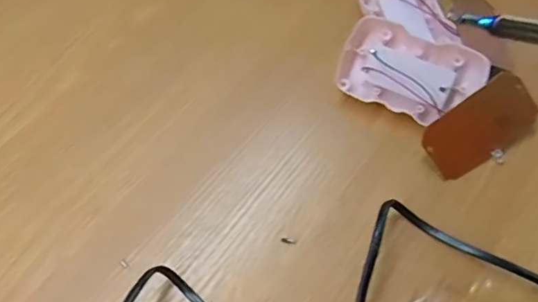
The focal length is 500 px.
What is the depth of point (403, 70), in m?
0.314
